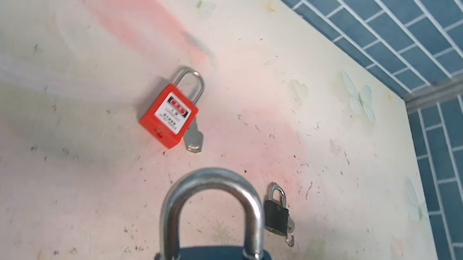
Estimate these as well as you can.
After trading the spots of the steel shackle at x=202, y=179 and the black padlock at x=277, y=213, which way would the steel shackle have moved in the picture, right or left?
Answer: right
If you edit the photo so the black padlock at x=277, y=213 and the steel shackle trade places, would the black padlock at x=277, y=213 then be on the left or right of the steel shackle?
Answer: left
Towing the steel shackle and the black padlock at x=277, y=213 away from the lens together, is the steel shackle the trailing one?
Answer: yes
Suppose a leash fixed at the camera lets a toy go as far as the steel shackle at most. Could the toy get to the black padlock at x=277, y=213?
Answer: no
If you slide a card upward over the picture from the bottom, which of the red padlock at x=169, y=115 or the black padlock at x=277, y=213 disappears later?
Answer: the red padlock
